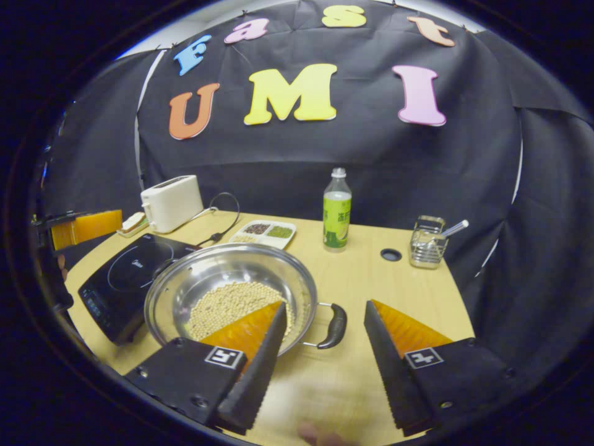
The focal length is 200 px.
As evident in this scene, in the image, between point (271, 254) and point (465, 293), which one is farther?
point (465, 293)

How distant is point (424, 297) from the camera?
299 millimetres

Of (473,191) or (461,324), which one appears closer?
(461,324)

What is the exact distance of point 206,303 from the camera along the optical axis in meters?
0.305

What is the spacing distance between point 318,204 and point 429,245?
45.9 cm

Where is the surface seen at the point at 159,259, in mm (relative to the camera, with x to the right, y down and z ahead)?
(-323, 89, 374)

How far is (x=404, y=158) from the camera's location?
575 mm

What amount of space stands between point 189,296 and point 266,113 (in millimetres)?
727

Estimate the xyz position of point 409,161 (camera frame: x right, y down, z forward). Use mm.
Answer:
(375, -245, 573)

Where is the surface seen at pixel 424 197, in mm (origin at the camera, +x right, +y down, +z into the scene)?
(451, -107, 605)

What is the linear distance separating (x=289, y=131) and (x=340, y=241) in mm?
499

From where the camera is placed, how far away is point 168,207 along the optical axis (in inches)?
22.62

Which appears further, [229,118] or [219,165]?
[219,165]

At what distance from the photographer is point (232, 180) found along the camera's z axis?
2.655 feet

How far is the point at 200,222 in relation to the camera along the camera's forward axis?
0.666m

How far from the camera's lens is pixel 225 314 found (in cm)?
28.7

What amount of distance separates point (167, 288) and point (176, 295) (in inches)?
0.79

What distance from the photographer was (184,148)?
767 mm

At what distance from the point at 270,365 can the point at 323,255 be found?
394 mm

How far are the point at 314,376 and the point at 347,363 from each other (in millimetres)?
52

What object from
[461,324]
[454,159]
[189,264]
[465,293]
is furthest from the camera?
[465,293]

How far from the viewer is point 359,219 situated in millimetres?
726

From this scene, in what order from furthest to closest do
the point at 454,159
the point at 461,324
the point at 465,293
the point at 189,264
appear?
the point at 465,293 > the point at 454,159 > the point at 189,264 > the point at 461,324
